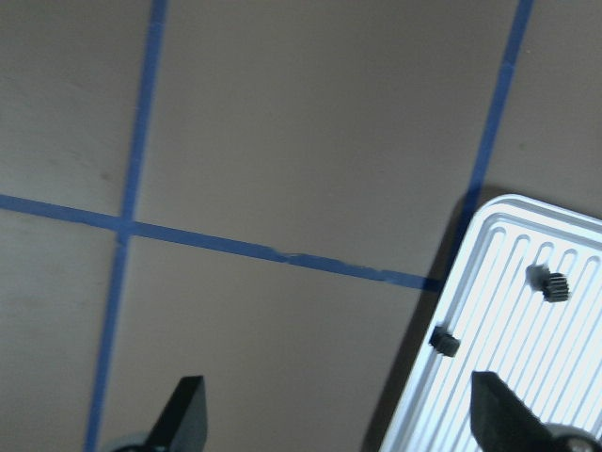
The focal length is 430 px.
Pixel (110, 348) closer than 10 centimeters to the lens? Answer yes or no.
No
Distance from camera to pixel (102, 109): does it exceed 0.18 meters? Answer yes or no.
Yes
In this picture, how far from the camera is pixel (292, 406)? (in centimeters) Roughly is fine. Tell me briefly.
The range from the camera to pixel (292, 406) is 34 centimeters.
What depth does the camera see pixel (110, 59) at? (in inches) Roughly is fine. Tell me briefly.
From the lens, pixel (110, 59) is about 11 inches away.
